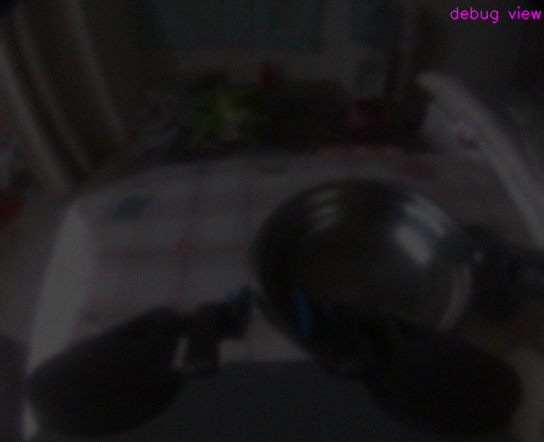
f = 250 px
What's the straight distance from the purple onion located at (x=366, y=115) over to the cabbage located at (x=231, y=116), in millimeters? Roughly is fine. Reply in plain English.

From the purple onion located at (x=366, y=115) to the cabbage located at (x=231, y=116) it is 251mm.

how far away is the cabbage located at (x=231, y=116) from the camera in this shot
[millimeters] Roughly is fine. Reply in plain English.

The cabbage located at (x=231, y=116) sits 428mm from the camera.

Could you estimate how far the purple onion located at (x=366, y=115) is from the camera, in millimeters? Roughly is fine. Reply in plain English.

From the viewpoint of this photo, the purple onion located at (x=366, y=115) is 422mm away.

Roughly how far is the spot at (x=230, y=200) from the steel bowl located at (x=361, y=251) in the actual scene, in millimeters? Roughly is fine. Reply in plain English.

The distance from the spot at (x=230, y=200) to the steel bowl located at (x=361, y=251) is 192mm.

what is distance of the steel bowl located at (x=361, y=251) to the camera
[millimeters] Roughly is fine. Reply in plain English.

The image puts the steel bowl located at (x=361, y=251) at a depth of 184mm.

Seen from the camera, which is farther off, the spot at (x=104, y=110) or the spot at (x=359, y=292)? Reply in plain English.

Measured from the camera, the farther of the spot at (x=104, y=110) and the spot at (x=359, y=292) is the spot at (x=104, y=110).

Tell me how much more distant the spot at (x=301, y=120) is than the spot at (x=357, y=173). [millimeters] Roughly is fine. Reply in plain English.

The front-to-back separation from the spot at (x=357, y=173) back to the spot at (x=301, y=120) is 186mm.

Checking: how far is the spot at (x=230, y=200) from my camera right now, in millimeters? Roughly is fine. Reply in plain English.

The range from the camera to the spot at (x=230, y=200) is 323mm.

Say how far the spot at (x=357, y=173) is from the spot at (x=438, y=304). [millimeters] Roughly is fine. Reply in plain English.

The spot at (x=357, y=173) and the spot at (x=438, y=304) sit about 238mm from each other.

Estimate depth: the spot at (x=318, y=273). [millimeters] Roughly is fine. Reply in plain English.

Judging by eye, the spot at (x=318, y=273) is 176mm from the camera.

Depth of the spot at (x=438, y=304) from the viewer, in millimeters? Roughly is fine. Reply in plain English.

From the lens, the spot at (x=438, y=304) is about 146mm away.

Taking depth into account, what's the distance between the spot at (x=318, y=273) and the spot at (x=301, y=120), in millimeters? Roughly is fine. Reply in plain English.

The real-world distance between the spot at (x=318, y=273) and the spot at (x=301, y=120) is approximately 452mm.

